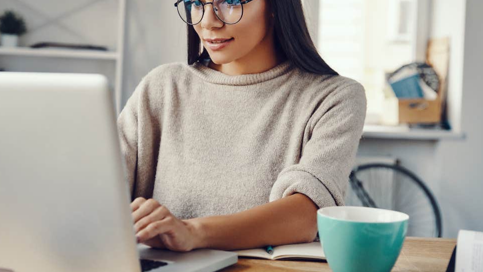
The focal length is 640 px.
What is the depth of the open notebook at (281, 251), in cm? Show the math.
Edges: (236, 252), (323, 251)
Real size ≈ 13.1 cm
Size in pixels = sqrt((323 - 236)^2 + (252 - 251)^2) = 87 px
Depth = focal length * real size / size in pixels = 640 * 13.1 / 87 = 96.4 cm
